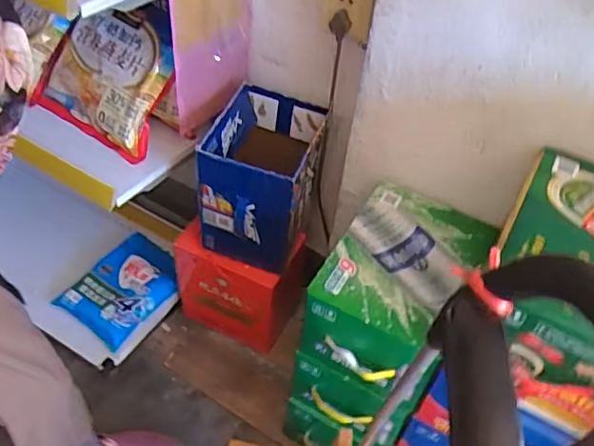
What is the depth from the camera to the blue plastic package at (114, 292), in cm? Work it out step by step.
Edge pixels: (85, 326), (164, 249)
True span across the line of sight ≈ 26.3 cm
Apparent span = √((164 − 85)² + (326 − 249)²) = 110 px
Focal length ≈ 560 px
Distance = focal length × true span ÷ apparent span = 560 × 26.3 ÷ 110 = 133.9 cm
